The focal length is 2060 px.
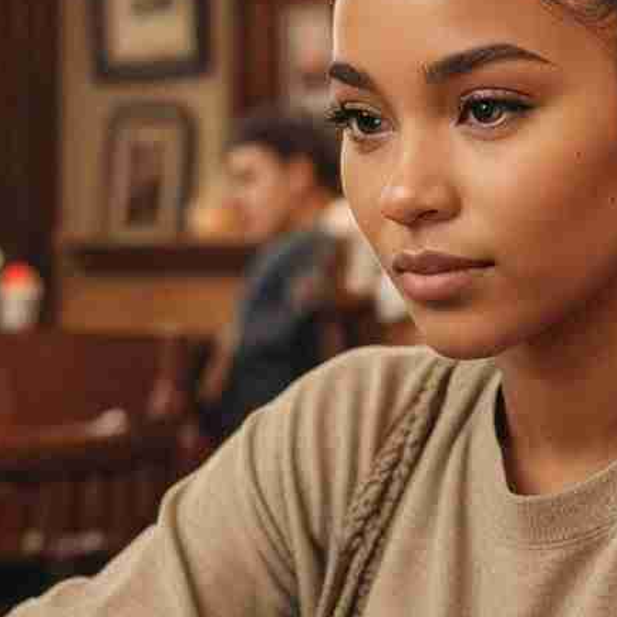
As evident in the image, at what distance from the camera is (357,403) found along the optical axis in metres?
1.41

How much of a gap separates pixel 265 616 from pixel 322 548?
6cm

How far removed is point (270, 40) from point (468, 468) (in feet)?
17.6

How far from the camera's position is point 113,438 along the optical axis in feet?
10.7

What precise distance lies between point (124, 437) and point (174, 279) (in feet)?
11.0

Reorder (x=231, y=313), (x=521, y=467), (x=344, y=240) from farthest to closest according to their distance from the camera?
(x=231, y=313) > (x=344, y=240) > (x=521, y=467)

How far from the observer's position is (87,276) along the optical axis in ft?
22.9

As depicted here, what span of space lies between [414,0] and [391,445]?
0.36 metres

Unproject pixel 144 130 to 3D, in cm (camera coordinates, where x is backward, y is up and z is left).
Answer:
(-683, 59, 54)

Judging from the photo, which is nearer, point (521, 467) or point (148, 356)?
point (521, 467)

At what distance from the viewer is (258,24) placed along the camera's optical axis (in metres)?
6.59

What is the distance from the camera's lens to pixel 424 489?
1.33 meters

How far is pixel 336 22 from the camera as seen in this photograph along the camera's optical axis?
1151mm

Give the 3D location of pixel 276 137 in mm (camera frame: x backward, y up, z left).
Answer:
(-4986, 415, 77)

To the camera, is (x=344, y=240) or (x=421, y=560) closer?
(x=421, y=560)

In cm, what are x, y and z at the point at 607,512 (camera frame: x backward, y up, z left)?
(-122, -12, -18)

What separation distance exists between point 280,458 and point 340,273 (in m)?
3.06

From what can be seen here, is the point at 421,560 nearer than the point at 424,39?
No

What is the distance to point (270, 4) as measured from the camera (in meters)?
6.58

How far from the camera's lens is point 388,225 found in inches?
43.9

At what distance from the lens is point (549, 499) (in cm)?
123

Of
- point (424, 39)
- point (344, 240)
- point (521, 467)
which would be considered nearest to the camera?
point (424, 39)

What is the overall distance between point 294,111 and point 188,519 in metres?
4.52
